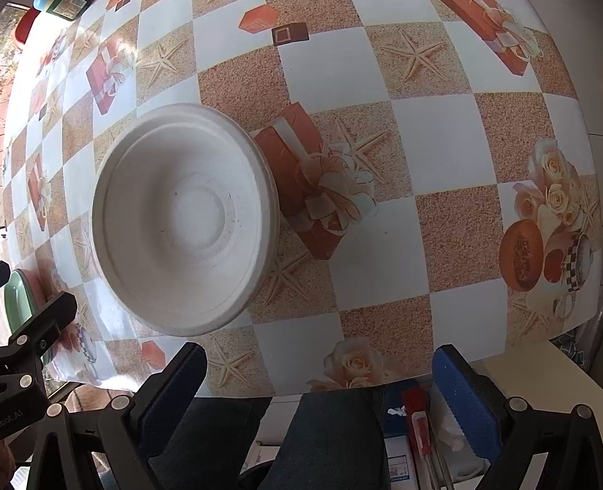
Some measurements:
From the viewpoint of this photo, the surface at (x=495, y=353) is 0.197 m away.
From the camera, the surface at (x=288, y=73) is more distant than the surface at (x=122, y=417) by 0.137 m.
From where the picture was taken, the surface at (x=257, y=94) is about 0.202 m away.
